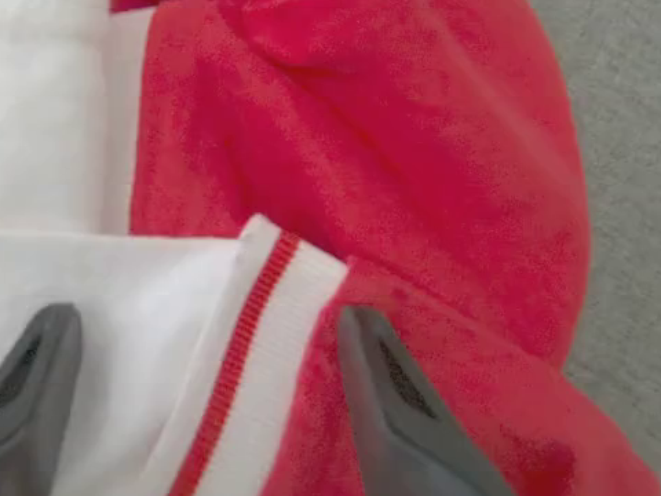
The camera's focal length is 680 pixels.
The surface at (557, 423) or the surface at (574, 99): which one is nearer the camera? The surface at (557, 423).
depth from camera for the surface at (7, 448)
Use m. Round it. 0.07 m.
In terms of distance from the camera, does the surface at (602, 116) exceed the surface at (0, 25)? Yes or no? Yes.
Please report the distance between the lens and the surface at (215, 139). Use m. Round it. 0.12 m.
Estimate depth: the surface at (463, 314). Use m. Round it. 0.12 m.
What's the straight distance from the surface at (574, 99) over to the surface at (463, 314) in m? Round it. 0.08 m.
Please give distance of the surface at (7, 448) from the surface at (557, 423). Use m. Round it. 0.09 m.
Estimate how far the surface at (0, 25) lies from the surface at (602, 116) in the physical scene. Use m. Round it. 0.14 m.
